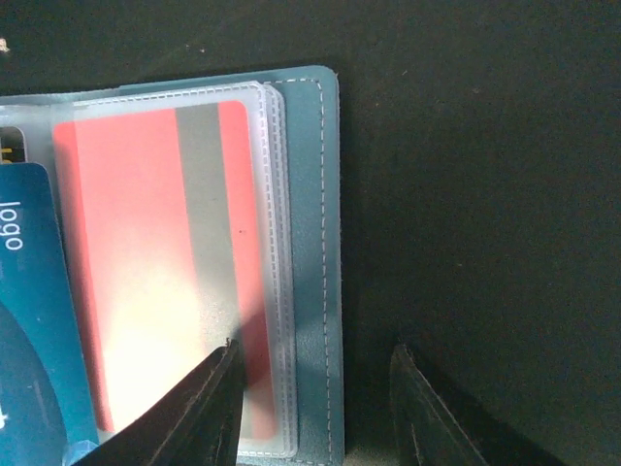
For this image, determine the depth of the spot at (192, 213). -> about 9.0 cm
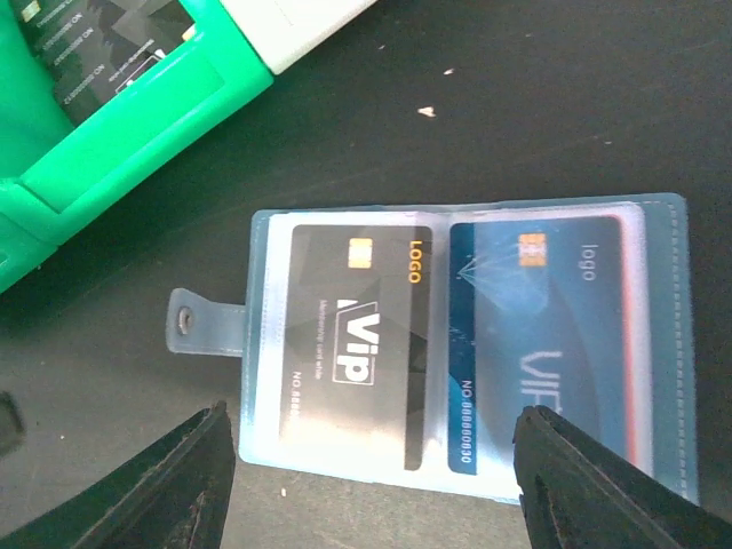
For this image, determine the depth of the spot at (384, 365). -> about 15.8 cm
